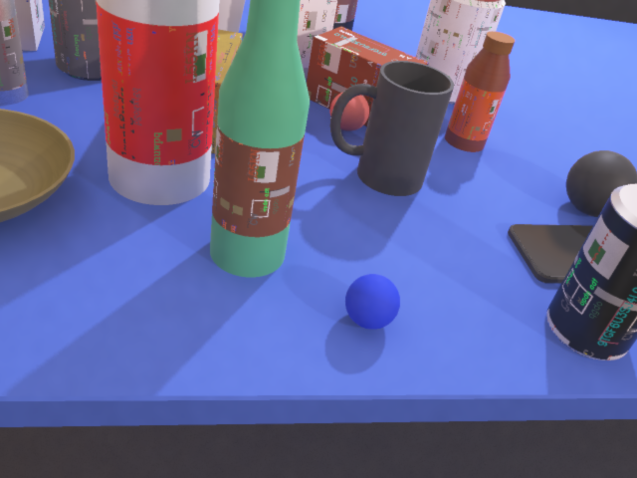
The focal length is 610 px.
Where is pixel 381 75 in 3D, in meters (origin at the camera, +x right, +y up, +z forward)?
(0.056, 0.145, 0.538)

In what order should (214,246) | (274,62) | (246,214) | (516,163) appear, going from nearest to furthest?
(274,62) < (246,214) < (214,246) < (516,163)

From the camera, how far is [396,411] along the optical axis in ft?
1.351

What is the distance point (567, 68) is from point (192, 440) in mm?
879

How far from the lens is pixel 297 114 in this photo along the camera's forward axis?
392mm

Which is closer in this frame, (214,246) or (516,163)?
(214,246)

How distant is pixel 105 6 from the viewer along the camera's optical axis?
16.80 inches

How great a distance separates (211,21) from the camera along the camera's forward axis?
44.8cm

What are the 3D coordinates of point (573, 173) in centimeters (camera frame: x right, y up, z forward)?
(25.2, 6.4, 59.5)

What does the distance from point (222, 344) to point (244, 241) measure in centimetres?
7.7

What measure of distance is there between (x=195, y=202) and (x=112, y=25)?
159mm

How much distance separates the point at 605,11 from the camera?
1347 millimetres

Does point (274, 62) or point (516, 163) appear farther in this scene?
point (516, 163)

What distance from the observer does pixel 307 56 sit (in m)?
0.740

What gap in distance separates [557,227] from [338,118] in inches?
9.15

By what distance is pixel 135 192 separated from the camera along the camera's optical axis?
51.2 centimetres

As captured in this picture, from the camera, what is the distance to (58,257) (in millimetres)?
453
